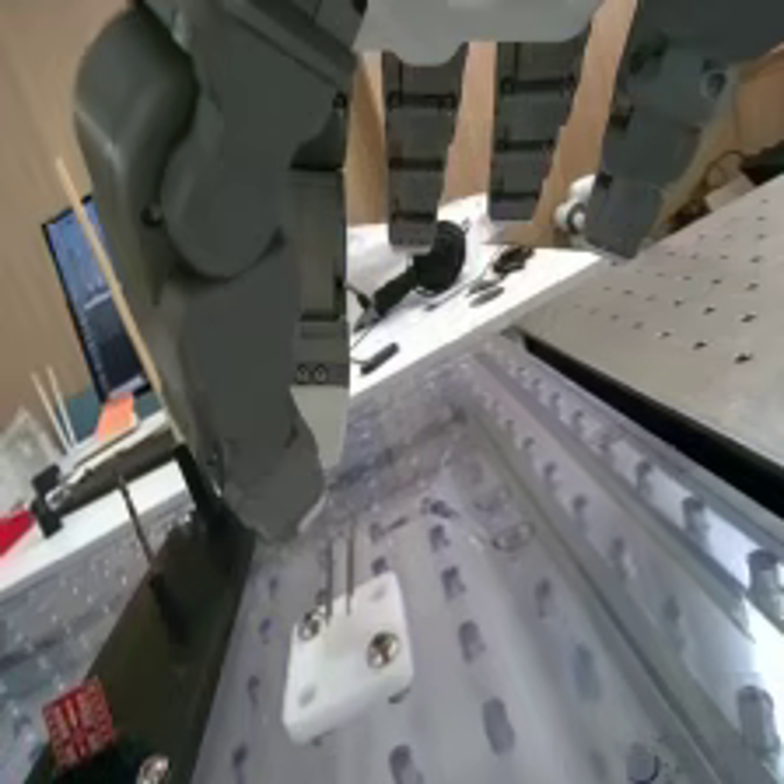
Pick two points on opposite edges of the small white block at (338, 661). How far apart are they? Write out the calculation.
True span ~ 4.1 cm
Edges: (285, 690), (408, 624)
Span in pixels = sqrt((408 - 285)**2 + (690 - 624)**2) = 140 px
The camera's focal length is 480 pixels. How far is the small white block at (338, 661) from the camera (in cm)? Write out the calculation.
Distance = focal length * true span / span in pixels = 480 * 4.1 / 140 = 14.1 cm
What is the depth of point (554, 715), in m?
0.113
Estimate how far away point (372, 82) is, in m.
2.392
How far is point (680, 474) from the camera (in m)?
0.160
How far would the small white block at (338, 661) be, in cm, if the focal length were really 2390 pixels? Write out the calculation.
Distance = focal length * true span / span in pixels = 2390 * 4.1 / 140 = 70.0 cm
